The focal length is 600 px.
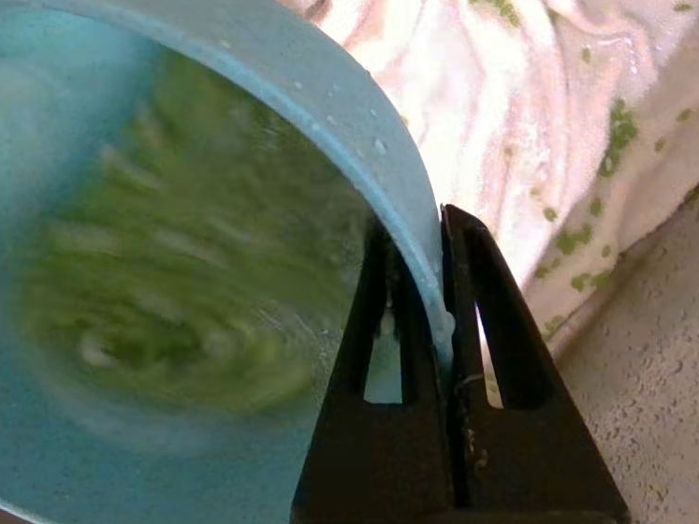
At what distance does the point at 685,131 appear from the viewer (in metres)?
0.304

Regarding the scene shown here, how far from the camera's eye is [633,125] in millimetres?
314

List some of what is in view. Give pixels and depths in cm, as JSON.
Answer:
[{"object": "speckled white cloth", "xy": [567, 69], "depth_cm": 31.1}]

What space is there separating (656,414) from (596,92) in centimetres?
16.6

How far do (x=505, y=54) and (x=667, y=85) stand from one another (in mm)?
84

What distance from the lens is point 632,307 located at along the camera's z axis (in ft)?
1.074

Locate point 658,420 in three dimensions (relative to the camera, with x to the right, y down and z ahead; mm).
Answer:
(140, 72, 267)

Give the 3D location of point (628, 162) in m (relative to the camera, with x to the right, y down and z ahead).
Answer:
(0.155, -0.056, 0.325)

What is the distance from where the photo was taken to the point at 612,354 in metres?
0.327

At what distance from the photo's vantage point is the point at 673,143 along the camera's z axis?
1.015 feet

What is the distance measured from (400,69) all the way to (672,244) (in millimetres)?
173

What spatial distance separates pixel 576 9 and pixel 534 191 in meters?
0.098

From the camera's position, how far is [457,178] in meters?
0.338

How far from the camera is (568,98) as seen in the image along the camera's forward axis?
0.317 meters

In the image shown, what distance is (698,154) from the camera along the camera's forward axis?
305mm
